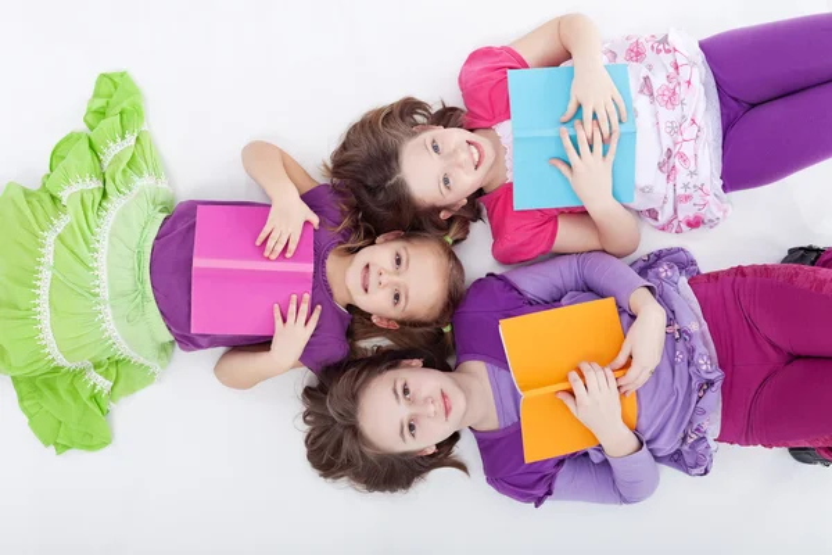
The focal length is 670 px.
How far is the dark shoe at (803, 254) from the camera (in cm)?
124.4
